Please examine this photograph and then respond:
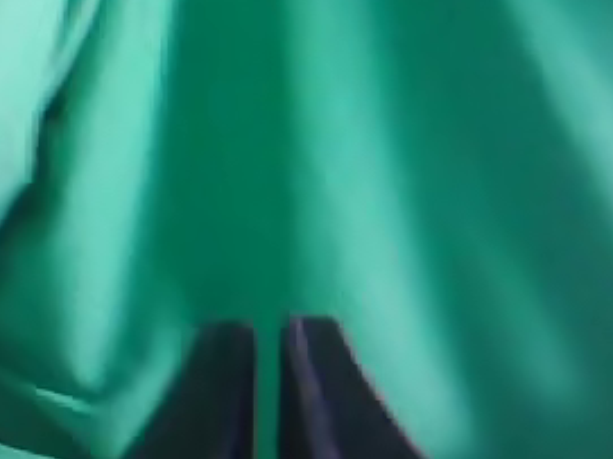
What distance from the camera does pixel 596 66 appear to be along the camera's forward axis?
745mm

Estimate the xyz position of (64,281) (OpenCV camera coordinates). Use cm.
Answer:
(-17.6, 3.8, 80.8)

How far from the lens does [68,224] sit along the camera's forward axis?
2.624 ft

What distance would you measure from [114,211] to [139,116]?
0.235 ft

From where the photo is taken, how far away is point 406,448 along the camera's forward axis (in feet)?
0.306

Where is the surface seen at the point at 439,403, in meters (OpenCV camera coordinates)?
(0.091, 0.118, 0.788)

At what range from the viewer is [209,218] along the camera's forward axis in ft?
2.625

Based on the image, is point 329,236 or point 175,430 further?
point 329,236

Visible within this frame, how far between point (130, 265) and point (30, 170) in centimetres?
10.1

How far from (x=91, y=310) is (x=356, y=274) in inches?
7.68

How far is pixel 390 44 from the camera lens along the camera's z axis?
0.771 m

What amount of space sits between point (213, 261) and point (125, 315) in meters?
0.079

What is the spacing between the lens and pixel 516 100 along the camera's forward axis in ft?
2.474

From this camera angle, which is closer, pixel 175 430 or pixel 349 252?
pixel 175 430

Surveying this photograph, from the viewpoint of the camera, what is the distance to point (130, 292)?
0.819m

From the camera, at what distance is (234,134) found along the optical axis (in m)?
0.788

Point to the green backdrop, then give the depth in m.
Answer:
(480, 59), 0.757 m
